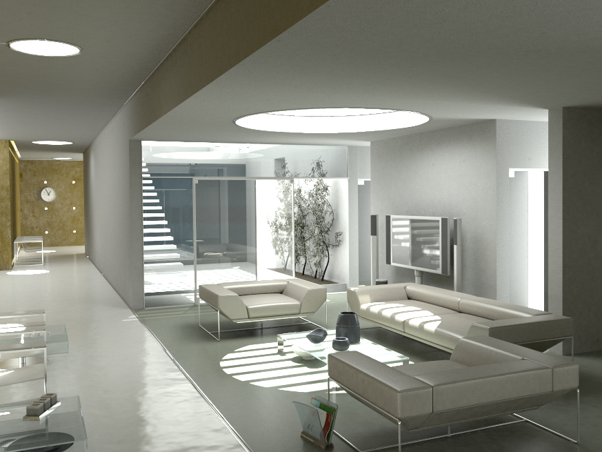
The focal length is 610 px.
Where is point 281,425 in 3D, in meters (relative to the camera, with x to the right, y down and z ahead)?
(-0.15, 1.53, 4.74)

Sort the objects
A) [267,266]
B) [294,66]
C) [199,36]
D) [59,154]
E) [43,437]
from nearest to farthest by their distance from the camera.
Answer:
1. [43,437]
2. [294,66]
3. [199,36]
4. [267,266]
5. [59,154]

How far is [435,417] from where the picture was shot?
3903mm

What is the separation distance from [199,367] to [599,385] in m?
3.87

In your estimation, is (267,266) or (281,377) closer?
(281,377)

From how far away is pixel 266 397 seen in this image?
5.42 m

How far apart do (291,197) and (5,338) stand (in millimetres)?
5452

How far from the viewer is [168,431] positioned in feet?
15.2

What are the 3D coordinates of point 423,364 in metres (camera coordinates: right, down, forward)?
(0.97, 1.09, 4.86)

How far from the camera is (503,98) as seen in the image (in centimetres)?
595

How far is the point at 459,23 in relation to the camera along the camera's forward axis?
3341mm

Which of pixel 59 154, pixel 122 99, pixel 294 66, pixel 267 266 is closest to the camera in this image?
pixel 294 66

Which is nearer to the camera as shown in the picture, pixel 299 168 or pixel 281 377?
pixel 281 377

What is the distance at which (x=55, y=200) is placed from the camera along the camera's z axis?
23.3 m

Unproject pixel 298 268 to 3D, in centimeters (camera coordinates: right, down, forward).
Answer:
(-6, 94, 1354)

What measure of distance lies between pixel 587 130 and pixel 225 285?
15.9 feet

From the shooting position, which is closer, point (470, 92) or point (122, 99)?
point (470, 92)

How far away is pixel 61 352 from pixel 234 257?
4334mm

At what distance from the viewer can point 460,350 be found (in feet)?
16.5

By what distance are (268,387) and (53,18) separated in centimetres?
376

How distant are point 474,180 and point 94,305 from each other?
6.44 m

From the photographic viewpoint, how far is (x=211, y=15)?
16.1ft

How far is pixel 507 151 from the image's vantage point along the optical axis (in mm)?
7622
